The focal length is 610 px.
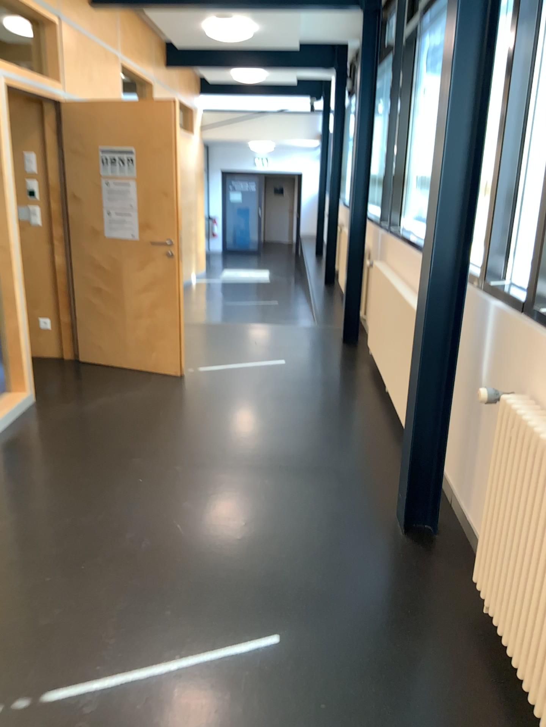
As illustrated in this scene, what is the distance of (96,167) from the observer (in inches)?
179

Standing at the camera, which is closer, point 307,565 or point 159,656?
point 159,656

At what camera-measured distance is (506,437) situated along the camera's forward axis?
2008 mm

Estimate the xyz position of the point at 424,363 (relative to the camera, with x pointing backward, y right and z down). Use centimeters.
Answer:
(-256, 64, 3)

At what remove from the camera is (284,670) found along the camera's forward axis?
6.46 feet

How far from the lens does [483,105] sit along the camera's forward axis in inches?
93.0

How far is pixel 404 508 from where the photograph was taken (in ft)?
9.10

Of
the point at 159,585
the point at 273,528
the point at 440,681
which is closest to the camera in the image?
the point at 440,681

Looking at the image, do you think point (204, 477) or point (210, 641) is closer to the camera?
point (210, 641)

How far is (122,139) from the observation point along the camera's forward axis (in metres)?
4.43

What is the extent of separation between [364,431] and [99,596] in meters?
2.02

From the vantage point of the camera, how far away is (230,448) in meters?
3.54

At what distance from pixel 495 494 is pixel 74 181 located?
3.88 m

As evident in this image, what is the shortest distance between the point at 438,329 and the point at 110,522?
168 centimetres

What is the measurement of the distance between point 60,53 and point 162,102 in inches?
31.6

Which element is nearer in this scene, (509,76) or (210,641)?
(210,641)

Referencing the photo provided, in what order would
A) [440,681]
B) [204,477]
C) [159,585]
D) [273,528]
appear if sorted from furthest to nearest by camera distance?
[204,477] → [273,528] → [159,585] → [440,681]

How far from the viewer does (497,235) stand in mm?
2705

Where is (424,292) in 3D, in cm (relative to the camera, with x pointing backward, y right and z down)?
(-249, 62, -26)

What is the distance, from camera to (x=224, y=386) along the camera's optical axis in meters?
4.55

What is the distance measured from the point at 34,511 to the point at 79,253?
8.30ft

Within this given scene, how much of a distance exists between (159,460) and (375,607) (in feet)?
5.06

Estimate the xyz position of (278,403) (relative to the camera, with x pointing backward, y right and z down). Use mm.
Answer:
(-4238, 48, 334)
